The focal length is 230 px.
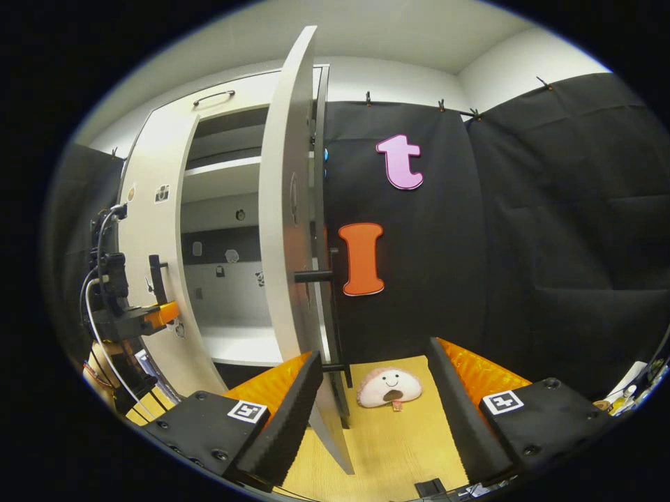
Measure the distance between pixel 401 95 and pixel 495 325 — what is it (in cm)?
135.8

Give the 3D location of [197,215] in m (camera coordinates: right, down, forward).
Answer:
(-0.482, -0.140, 0.655)

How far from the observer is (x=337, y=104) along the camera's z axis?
790 mm

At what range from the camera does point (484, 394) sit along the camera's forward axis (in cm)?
6.2

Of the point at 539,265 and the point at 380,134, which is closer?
the point at 539,265

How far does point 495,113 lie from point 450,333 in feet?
4.00

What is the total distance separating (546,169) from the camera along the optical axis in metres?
0.51

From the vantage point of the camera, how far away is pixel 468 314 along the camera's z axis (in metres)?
0.82

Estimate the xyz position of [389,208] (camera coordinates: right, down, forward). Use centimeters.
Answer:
(20.2, -18.4, 80.2)

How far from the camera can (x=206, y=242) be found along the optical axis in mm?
667

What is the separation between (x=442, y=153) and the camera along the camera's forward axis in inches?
31.58

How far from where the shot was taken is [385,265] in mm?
805

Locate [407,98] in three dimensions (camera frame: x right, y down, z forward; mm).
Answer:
(318, -867, 814)

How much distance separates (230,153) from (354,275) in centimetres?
66.8

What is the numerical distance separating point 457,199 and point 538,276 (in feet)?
1.66

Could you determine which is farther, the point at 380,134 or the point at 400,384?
the point at 380,134

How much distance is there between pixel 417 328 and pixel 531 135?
107.0 centimetres

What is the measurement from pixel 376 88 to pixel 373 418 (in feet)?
5.17

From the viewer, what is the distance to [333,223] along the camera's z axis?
0.80 m

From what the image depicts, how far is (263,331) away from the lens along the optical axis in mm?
590
